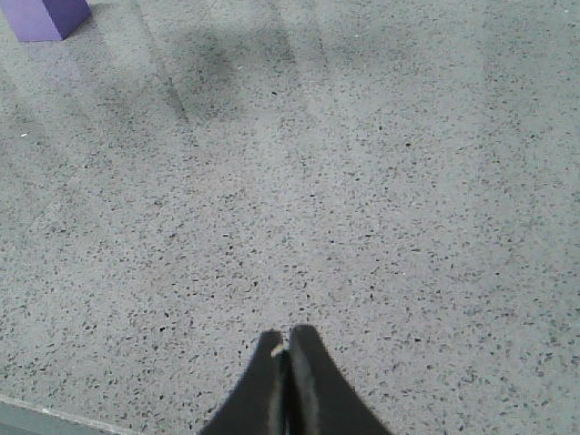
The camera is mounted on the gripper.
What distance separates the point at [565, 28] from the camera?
0.415 metres.

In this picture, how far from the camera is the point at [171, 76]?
0.483 metres.

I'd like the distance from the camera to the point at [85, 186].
0.391 metres.

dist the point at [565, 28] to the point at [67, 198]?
0.386 metres.

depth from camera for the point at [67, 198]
0.386 metres.

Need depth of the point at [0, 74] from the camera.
0.548 metres.

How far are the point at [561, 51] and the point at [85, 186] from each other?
0.353 metres.

